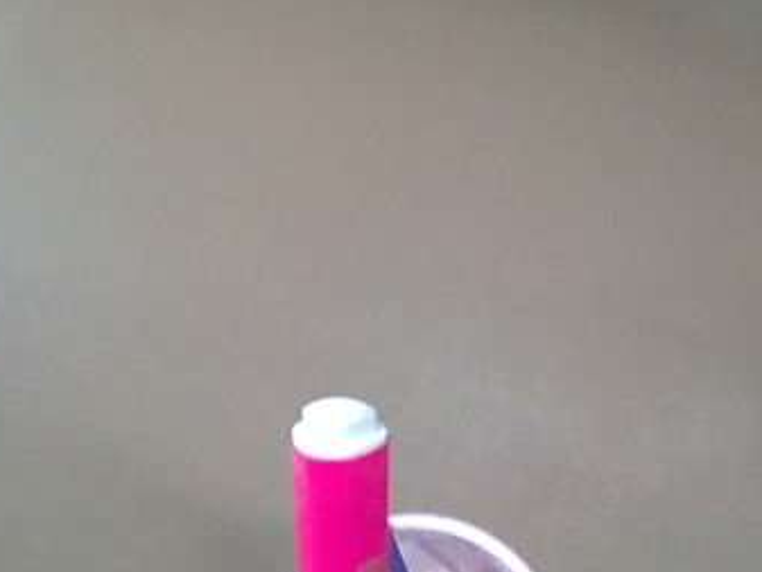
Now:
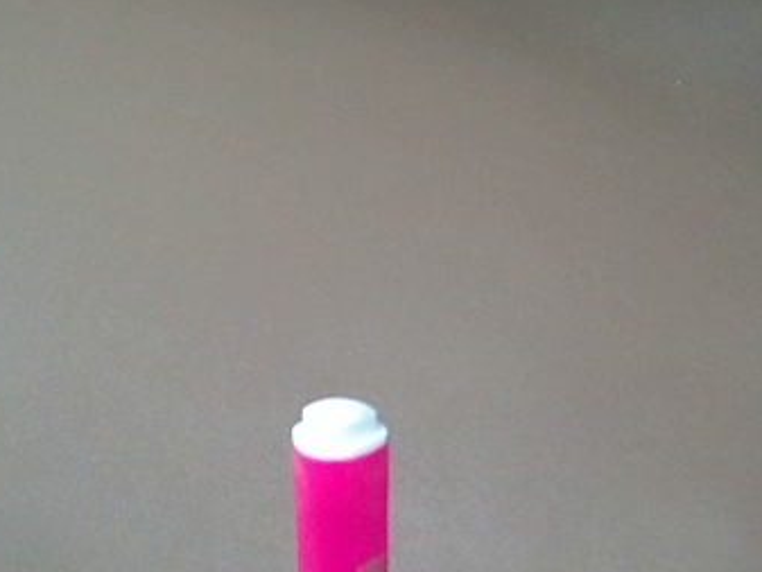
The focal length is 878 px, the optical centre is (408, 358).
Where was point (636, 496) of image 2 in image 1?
[670, 382]
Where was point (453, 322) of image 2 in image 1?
[523, 242]
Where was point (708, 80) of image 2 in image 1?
[753, 22]
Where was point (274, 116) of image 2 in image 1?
[374, 69]
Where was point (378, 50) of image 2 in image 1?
[462, 6]
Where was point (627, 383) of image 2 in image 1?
[667, 290]
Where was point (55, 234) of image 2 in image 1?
[200, 176]
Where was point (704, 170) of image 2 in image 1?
[743, 105]
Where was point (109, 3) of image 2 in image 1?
out of view
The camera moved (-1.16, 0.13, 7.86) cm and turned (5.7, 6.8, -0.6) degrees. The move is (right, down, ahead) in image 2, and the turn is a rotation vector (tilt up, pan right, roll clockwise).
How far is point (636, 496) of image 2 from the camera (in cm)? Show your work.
In image 1: (670, 382)
Lens distortion: small
Corrected for the turn = (670, 382) rotated by (-5.7, -6.8, 0.6) degrees = (561, 470)
Shift in x = 561 - 636 = -75 px
Pixels from centre = 561 - 408 = 153 px
Depth = (focal length * move right - pixels from centre * move ahead) / shift = (878 * (-1.16) - 153 * 7.86) / (-75) = (-1018.48 - 1202.58) / (-75) = -2221.06 / (-75) = 29.6 cm
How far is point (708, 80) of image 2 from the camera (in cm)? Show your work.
In image 1: (753, 22)
Lens distortion: small
Corrected for the turn = (753, 22) rotated by (-5.7, -6.8, 0.6) degrees = (632, 132)
Shift in x = 632 - 708 = -76 px
Pixels from centre = 632 - 408 = 224 px
Depth = (focal length * move right - pixels from centre * move ahead) / shift = (878 * (-1.16) - 224 * 7.86) / (-76) = (-1018.48 - 1760.64) / (-76) = -2779.12 / (-76) = 36.6 cm
